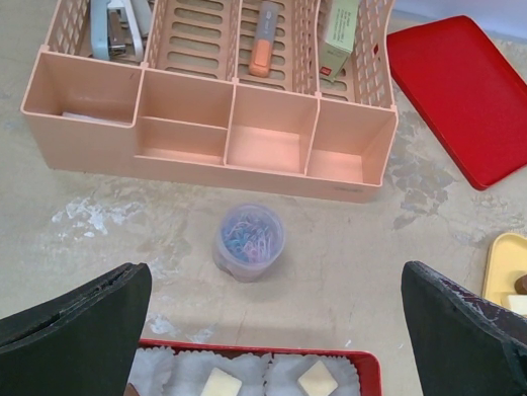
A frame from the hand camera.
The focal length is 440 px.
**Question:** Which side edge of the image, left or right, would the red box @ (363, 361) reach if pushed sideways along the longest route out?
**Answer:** Left

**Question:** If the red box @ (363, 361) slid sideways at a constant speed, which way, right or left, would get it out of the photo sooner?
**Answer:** Right

